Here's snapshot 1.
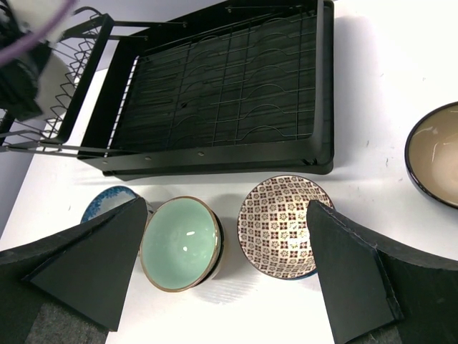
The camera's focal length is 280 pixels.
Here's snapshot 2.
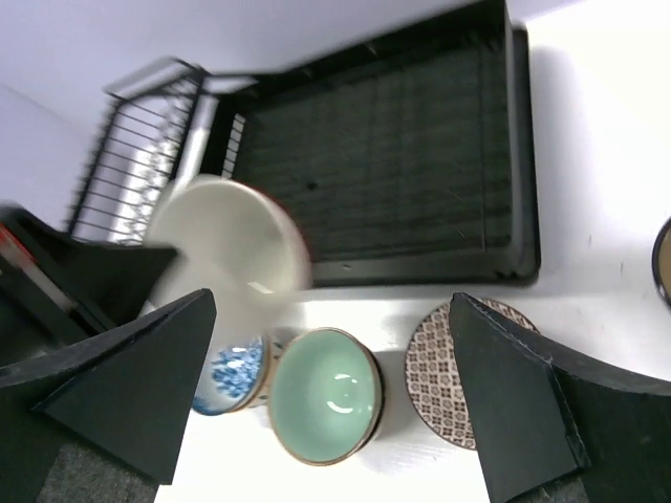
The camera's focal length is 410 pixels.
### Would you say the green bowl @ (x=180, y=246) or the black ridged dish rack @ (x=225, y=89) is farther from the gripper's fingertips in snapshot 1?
the black ridged dish rack

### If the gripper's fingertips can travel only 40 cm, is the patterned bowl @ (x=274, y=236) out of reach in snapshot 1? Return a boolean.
false

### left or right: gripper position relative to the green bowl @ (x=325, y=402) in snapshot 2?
right

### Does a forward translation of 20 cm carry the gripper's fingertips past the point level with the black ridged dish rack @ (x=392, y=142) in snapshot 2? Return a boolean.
false

